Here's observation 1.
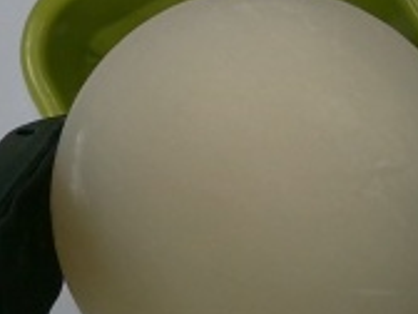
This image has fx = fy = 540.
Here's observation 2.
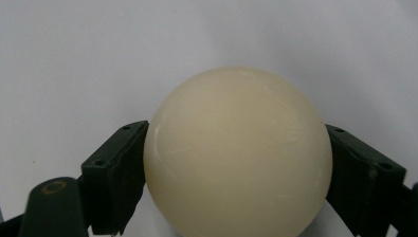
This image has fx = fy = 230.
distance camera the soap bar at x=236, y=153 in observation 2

6.6 cm.

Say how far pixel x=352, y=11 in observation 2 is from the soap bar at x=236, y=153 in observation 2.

About 10.5 cm, straight-line.

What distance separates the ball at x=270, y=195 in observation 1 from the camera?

I'd estimate 7.2 cm.

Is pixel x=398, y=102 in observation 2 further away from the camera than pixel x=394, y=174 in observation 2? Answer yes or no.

Yes.

